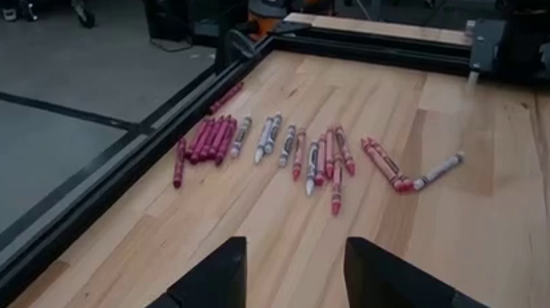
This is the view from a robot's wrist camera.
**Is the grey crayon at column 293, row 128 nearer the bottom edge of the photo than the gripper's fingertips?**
No.

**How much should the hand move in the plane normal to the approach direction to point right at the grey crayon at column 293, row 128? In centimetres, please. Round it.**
Go 2 cm to the right and 6 cm down.

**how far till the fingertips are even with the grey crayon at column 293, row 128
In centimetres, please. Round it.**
41 cm more.

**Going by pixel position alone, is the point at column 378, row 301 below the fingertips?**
Yes.

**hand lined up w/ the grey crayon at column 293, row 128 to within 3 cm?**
No.

